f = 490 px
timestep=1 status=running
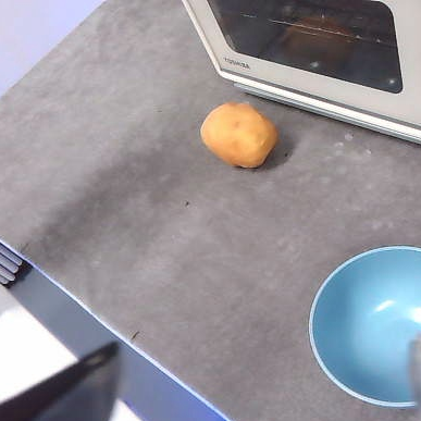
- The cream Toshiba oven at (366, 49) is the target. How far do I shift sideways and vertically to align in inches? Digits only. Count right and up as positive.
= [3.3, 3.4]
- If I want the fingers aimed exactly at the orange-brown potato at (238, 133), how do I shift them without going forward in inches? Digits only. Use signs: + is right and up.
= [-1.1, 0.5]
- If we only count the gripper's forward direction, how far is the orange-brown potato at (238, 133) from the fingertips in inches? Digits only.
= 15.5
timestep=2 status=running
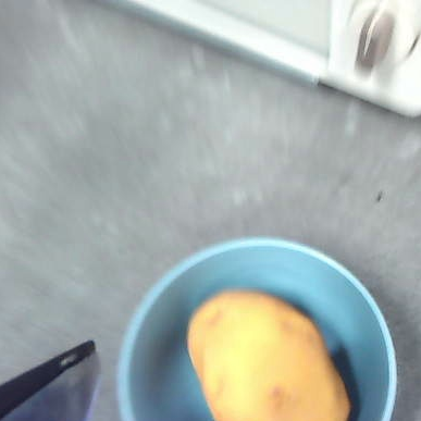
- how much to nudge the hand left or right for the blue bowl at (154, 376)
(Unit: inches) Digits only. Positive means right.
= -2.1
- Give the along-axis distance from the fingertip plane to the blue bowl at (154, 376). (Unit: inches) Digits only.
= 3.4
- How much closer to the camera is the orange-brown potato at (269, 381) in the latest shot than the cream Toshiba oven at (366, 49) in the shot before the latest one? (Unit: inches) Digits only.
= 7.7
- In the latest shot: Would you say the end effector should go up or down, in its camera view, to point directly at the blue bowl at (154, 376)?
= down
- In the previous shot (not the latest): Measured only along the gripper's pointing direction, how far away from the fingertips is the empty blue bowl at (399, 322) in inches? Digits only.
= 9.3
